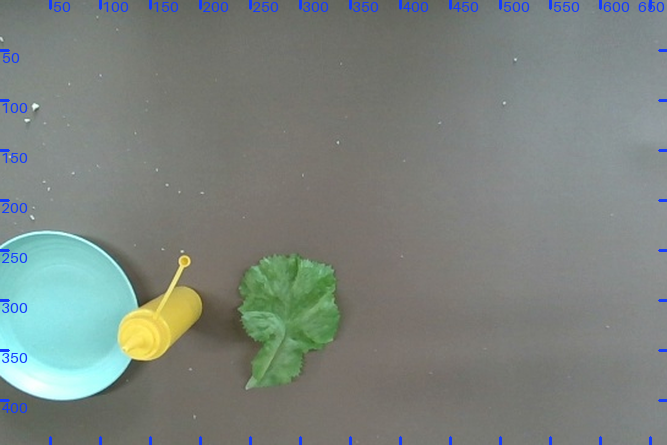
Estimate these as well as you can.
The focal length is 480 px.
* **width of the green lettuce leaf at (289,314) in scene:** 109mm
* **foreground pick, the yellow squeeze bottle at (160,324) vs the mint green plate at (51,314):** the yellow squeeze bottle
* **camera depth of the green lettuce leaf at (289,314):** 548mm
